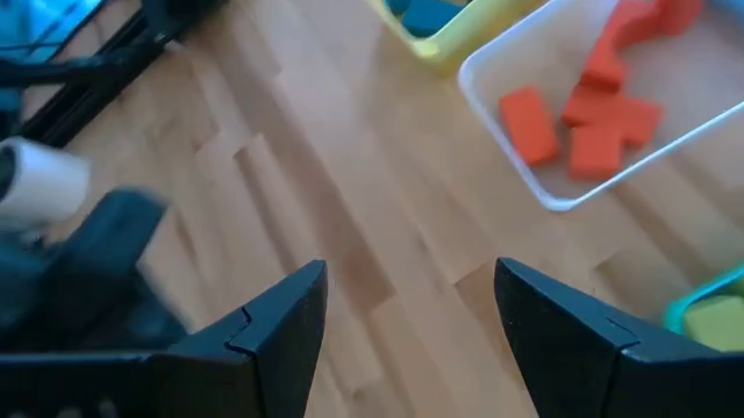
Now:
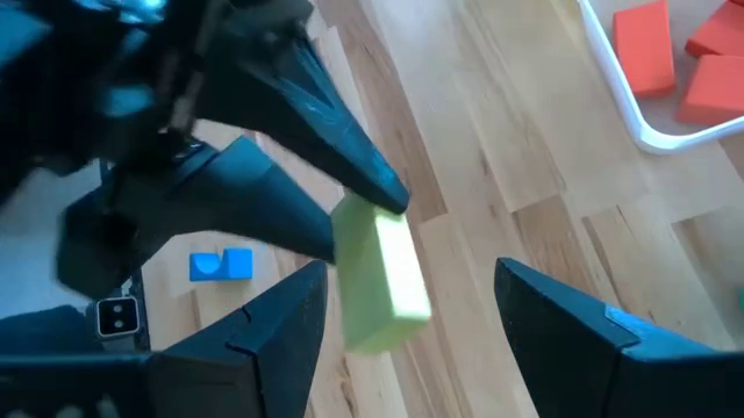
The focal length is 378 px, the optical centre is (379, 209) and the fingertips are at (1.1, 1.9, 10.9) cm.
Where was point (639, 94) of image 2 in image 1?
[535, 163]
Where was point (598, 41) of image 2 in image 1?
[489, 125]
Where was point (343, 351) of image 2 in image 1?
out of view
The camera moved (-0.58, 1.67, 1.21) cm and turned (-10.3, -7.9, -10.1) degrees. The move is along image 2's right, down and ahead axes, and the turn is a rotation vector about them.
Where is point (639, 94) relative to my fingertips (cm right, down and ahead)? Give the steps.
Same point in image 1: (535, 163)
Lens distortion: small
With the camera's turn undone = (535, 163) rotated by (10.3, 7.9, 10.1) degrees = (620, 123)
Parallax in y = 123 − 94 = 29 px
Pixels from centre = 123 − 209 = -86 px
Depth = (focal length × move down − pixels from centre × move ahead) / parallax = (378 × 1.67 − (-86) × 1.21) / 29 = (631.26 − (-104.06)) / 29 = 735.32 / 29 = 25.4 cm
Right of the camera ≈ 17.8 cm
Down from the camera ≈ -7.8 cm
Offset = (right, down, depth) − fingertips = (17.8, -7.8, 25.4) − (1.1, 1.9, 10.9) = (16.7, -9.7, 14.5) cm
Between the fingers? no
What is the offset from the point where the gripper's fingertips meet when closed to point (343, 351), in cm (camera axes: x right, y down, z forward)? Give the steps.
Same point in image 1: out of view, so can't triangulate
Depth ≈ 34.3 cm
Right of the camera = (x − centre x) × depth / focal length = (343 − 379) × 34.3 / 378 = -3.3 cm
Down from the camera = (y − centre y) × depth / focal length = (351 − 209) × 34.3 / 378 = 12.9 cm
Offset = (right, down, depth) − fingertips = (-3.3, 12.9, 34.3) − (1.1, 1.9, 10.9) = (-4.4, 11.0, 23.4) cm
Between the fingers? no
